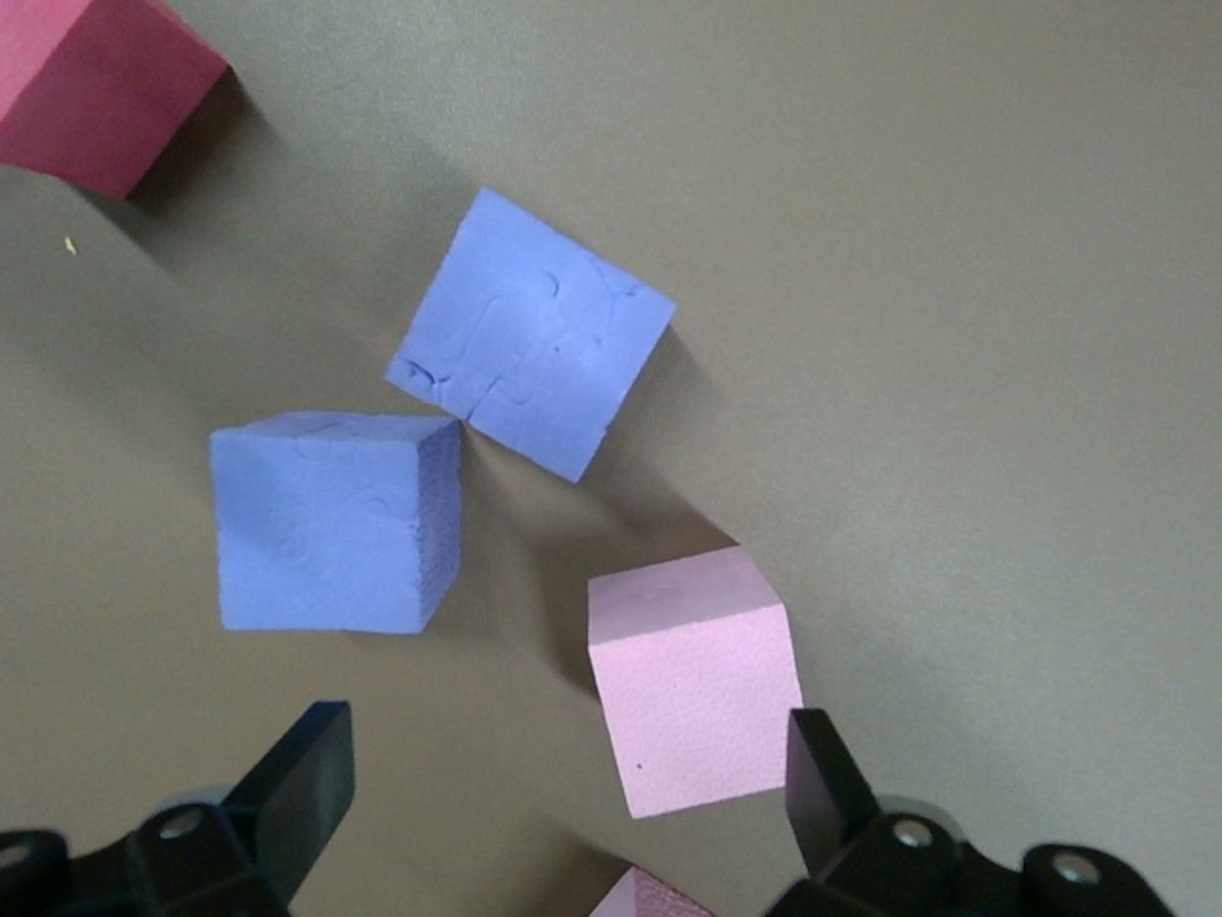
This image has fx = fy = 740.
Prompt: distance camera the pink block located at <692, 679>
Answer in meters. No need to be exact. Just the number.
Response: 0.22

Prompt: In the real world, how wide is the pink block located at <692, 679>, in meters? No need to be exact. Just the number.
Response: 0.06

